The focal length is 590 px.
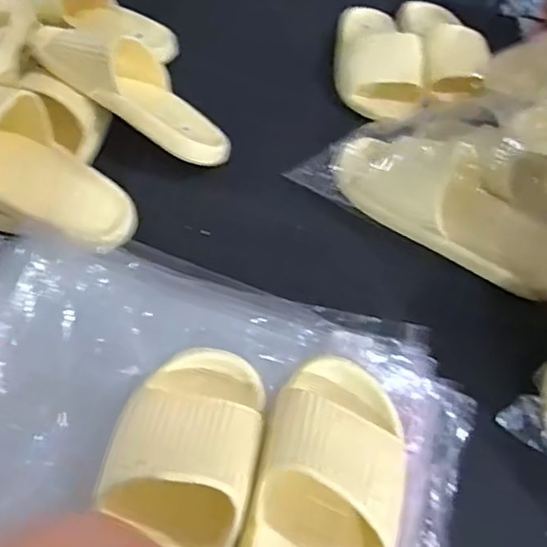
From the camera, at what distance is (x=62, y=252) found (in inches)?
19.97

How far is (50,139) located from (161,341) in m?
0.25

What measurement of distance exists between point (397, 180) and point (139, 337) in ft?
1.05

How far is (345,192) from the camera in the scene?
2.152 ft

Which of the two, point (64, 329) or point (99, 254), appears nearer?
point (64, 329)

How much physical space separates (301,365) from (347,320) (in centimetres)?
6.0

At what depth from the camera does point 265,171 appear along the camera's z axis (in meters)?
0.68

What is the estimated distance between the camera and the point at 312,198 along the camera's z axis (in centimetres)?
67.0

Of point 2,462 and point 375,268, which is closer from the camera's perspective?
point 2,462

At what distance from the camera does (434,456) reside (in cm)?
48.0

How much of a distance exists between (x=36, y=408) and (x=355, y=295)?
1.152ft

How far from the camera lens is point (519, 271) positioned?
592 mm

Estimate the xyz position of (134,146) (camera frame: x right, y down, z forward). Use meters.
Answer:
(-0.157, -0.144, 0.646)

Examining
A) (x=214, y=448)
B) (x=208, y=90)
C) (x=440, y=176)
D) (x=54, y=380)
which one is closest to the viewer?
(x=214, y=448)

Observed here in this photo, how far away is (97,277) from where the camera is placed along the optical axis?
501 mm

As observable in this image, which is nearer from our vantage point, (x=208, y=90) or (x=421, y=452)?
(x=421, y=452)

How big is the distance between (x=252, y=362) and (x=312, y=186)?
0.841ft

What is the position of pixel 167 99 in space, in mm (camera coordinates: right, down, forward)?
(-115, -190, 624)

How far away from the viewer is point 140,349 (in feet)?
1.56

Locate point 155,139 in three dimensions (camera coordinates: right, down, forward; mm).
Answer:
(-128, -146, 623)

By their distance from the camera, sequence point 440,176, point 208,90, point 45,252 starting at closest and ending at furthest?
point 45,252, point 440,176, point 208,90

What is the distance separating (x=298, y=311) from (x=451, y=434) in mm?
155

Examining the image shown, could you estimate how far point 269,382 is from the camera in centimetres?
48.1
